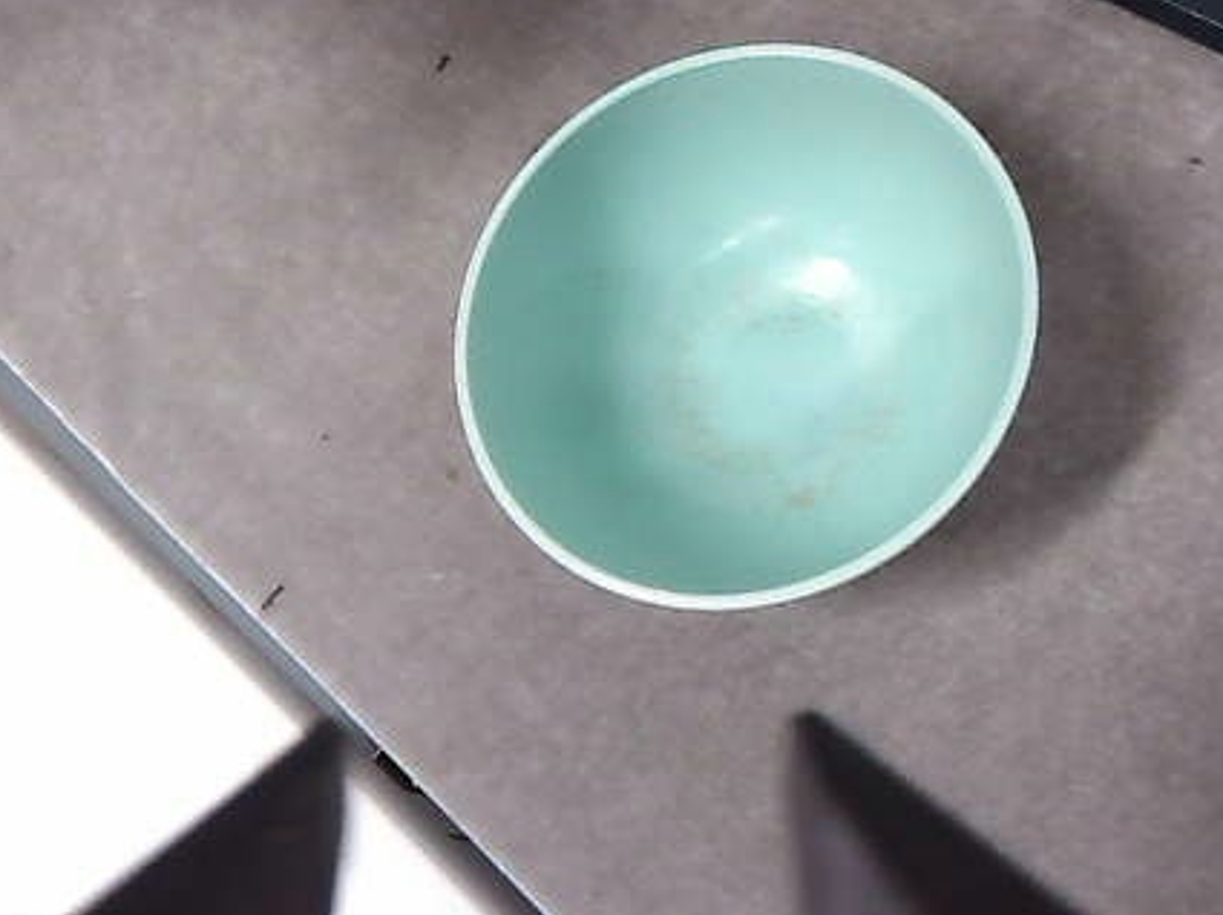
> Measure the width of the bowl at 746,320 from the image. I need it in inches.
4.8 in
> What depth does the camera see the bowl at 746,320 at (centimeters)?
31.5 cm
